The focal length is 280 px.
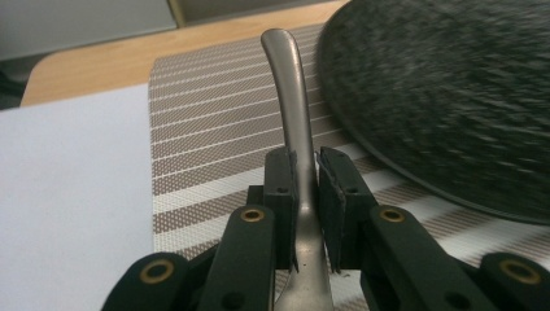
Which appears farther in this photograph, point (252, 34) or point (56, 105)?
point (252, 34)

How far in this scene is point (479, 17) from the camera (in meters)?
0.214

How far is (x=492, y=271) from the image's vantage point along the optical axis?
0.179ft

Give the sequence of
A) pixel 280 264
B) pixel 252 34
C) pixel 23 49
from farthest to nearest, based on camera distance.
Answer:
pixel 23 49
pixel 252 34
pixel 280 264

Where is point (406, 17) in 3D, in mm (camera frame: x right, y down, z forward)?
(101, -106, 215)

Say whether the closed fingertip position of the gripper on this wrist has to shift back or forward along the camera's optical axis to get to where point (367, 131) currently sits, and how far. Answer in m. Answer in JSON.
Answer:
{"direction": "forward", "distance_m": 0.036}

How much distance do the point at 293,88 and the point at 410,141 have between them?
0.077m

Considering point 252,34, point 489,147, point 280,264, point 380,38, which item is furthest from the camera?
point 252,34

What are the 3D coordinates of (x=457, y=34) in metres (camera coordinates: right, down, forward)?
(0.135, -0.091, 0.208)

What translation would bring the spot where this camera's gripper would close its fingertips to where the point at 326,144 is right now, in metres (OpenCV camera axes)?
(0.021, -0.014, 0.057)

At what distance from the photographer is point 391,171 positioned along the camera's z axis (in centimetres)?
15.9

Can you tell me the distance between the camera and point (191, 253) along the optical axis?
0.138 m

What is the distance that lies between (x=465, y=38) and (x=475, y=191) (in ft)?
0.446

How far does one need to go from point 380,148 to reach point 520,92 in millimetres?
117

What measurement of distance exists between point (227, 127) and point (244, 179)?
0.133 ft

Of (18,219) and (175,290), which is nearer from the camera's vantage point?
(175,290)

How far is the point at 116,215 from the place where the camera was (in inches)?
5.93

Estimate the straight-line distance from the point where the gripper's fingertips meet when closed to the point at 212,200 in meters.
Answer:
0.062

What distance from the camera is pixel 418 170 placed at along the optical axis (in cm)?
13.7

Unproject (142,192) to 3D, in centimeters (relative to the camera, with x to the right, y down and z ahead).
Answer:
(-7.5, 2.1, 15.8)

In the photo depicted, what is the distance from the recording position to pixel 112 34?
1.118 meters

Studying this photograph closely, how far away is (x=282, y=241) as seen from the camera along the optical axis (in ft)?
0.253

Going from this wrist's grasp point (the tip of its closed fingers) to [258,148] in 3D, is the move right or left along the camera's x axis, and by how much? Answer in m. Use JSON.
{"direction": "left", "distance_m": 0.020}

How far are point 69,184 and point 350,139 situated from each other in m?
0.168

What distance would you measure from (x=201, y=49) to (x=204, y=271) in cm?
21.2

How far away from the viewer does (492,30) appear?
20.8 cm
